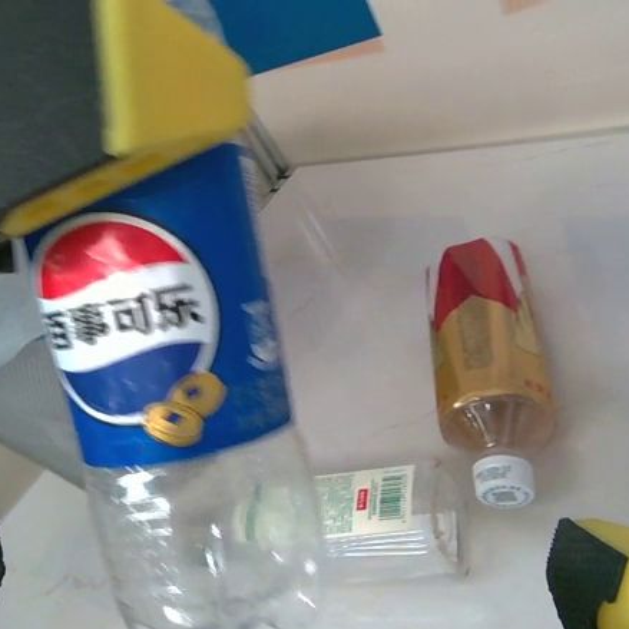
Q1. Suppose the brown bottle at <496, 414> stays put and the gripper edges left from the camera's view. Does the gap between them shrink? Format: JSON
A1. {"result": "no"}

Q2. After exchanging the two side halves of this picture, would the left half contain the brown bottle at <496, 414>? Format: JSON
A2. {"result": "yes"}

